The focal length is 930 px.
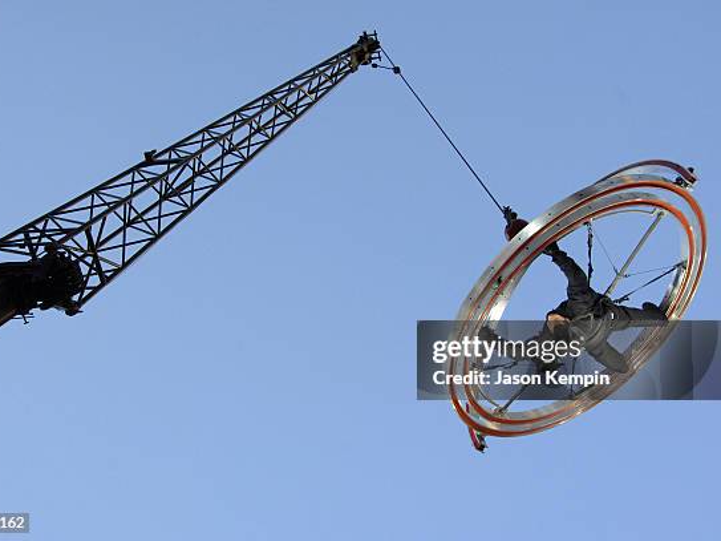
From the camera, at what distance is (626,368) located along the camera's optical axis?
25.0 meters

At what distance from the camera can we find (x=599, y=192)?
21.4 meters

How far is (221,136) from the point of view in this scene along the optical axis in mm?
32044

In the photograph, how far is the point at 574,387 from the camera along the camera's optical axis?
84.9ft

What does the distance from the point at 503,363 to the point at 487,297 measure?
300cm

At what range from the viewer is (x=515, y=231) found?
2321 centimetres

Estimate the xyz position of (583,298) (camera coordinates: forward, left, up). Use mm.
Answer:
(22930, -5473, -684)

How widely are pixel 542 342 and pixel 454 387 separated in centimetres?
248

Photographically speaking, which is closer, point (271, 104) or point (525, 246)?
point (525, 246)

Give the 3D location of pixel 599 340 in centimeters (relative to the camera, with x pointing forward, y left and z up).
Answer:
(2353, -602, -177)

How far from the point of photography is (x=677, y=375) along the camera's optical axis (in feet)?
93.8

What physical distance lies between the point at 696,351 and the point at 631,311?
5496mm

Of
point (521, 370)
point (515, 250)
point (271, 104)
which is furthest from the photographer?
point (271, 104)

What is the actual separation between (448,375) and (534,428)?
443cm

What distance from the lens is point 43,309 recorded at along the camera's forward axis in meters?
23.4

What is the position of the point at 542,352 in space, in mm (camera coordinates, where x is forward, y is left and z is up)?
(23241, -4527, -2049)

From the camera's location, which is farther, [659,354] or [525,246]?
[659,354]

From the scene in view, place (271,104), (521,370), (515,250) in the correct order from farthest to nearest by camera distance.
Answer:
(271,104), (521,370), (515,250)

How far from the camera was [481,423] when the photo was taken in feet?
80.5

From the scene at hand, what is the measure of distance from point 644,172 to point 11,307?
15523mm

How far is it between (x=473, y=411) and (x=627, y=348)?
5.59 metres

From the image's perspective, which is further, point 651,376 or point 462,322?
point 651,376

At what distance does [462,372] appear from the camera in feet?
75.4
